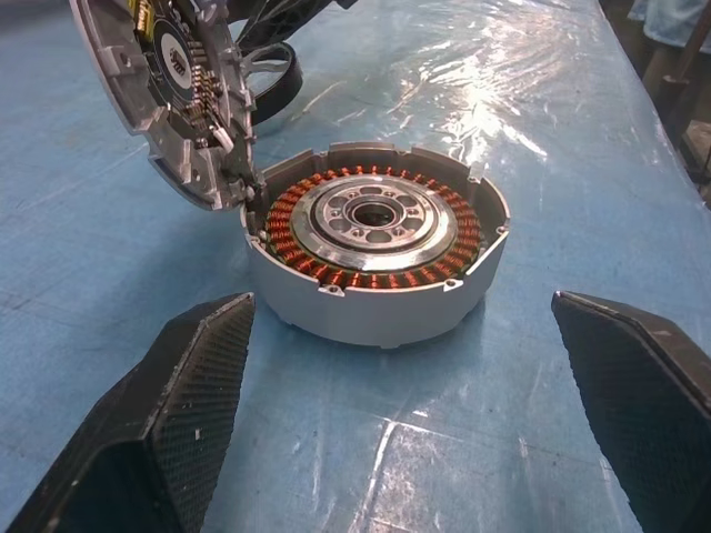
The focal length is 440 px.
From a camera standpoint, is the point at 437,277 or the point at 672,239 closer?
the point at 437,277

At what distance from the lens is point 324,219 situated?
0.154 metres

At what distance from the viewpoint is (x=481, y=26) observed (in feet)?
1.600

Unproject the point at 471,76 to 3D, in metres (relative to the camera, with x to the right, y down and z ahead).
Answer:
(0.094, -0.163, 0.361)

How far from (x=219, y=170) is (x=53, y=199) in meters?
0.127

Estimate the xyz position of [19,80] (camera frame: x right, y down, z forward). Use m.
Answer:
(-0.264, -0.149, 0.332)

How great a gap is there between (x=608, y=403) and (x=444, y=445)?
2.23 inches

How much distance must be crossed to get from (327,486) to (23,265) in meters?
0.154

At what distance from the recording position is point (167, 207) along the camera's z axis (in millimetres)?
208

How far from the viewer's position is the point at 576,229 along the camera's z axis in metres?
0.207

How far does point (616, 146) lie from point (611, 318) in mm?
244

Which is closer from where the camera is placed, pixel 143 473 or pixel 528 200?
pixel 143 473

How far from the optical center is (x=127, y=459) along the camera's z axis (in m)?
0.058

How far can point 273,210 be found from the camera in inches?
6.37

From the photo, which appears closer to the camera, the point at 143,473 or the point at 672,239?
the point at 143,473

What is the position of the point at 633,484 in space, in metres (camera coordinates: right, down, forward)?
(0.046, 0.036, 0.073)

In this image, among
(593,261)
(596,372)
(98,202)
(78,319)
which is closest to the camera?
(596,372)

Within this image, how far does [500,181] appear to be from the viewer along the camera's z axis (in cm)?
23.7

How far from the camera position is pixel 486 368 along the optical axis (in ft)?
0.479

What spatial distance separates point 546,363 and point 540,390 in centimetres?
1.2

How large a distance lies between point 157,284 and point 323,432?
9.1cm

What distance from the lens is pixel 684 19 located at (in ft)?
3.267

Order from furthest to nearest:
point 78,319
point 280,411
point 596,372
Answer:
point 78,319 → point 280,411 → point 596,372
